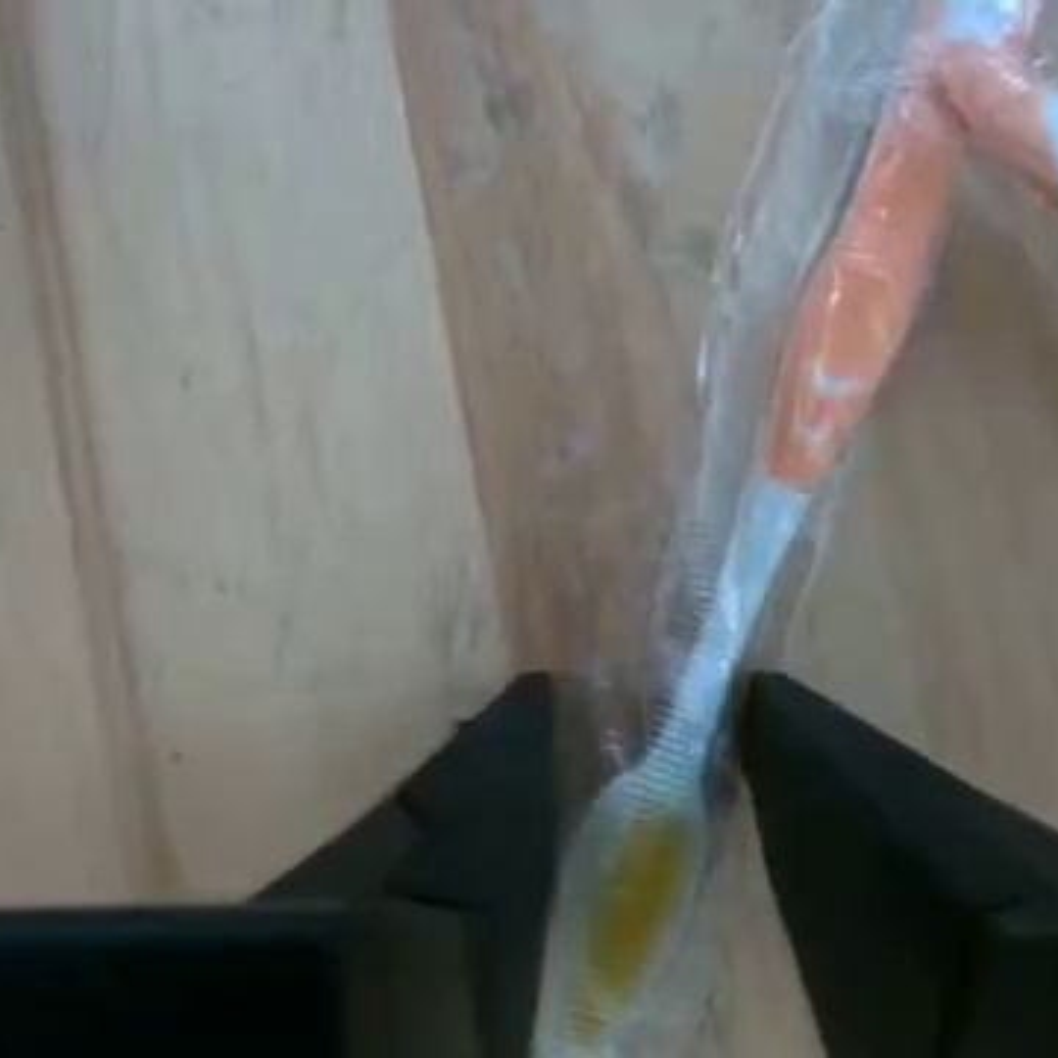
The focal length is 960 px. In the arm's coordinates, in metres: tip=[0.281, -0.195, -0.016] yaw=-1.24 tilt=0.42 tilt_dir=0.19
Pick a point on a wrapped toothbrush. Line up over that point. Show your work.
Wrapped toothbrush: at (745, 559)
Spot straight below the gripper: (648, 704)
Gap right in the image ≈ 0.009 m
Gap up in the image ≈ 0.017 m
Image right, in the arm's axes = (cos(yaw), sin(yaw)) = (cos(-1.24), sin(-1.24)) = (0.325, -0.946)
Image up, in the arm's axes = (-sin(yaw), cos(yaw)) = (0.946, 0.325)
Move = gap right × image right + gap up × image up = 0.009 × (0.325, -0.946) + 0.017 × (0.946, 0.325) = (0.019, -0.003) m
Goal = tip + move = (0.281, -0.195) + (0.019, -0.003) = (0.300, -0.198) m
Length of the move = √(0.019² + (-0.003)²) = 0.019 m
Lined up before moving (within 0.02 m)? 0.019 < 0.02, so yes
